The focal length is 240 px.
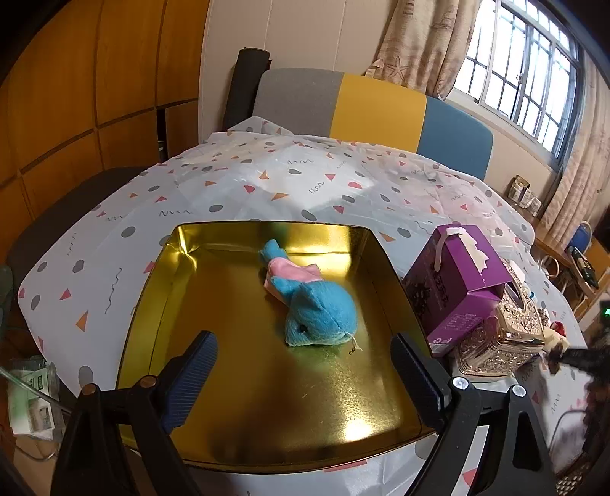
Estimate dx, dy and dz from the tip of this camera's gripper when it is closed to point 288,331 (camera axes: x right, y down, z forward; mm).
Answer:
(-14, 27, 89)

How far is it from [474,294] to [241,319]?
0.241 m

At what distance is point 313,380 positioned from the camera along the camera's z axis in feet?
0.693

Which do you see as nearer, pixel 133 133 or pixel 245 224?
pixel 245 224

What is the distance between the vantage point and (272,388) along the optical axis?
7.88 inches

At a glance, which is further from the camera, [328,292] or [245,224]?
[245,224]

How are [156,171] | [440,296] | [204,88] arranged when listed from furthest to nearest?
1. [204,88]
2. [156,171]
3. [440,296]

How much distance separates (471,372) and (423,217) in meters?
0.438

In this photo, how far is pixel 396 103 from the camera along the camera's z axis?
2.497ft

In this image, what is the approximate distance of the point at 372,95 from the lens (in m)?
0.769

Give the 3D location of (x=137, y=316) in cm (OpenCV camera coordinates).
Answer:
(-15.9, 4.8, 18.1)

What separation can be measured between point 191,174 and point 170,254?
1.112 ft

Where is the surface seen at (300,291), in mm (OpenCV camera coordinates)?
(-2, 22, 202)

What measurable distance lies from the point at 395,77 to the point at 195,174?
104.9cm

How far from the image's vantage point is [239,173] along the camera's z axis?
500 millimetres

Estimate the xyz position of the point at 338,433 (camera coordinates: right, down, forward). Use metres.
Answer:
(0.032, 0.152, 0.173)

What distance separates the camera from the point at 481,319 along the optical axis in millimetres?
191

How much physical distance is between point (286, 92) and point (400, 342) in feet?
3.637

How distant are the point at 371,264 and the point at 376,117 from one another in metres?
0.824

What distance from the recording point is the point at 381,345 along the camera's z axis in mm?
249

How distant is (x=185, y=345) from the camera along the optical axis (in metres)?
0.218

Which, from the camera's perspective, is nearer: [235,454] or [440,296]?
[235,454]

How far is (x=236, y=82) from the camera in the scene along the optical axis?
2.913 feet

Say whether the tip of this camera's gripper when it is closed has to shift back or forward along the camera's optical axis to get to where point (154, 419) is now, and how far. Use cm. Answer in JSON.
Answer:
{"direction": "back", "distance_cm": 8.2}

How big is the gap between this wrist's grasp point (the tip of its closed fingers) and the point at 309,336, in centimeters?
8.7

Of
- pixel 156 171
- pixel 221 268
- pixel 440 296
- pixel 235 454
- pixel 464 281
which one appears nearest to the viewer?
pixel 235 454

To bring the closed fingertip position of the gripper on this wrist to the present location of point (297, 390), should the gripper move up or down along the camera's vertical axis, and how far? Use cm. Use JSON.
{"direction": "down", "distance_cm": 8.3}
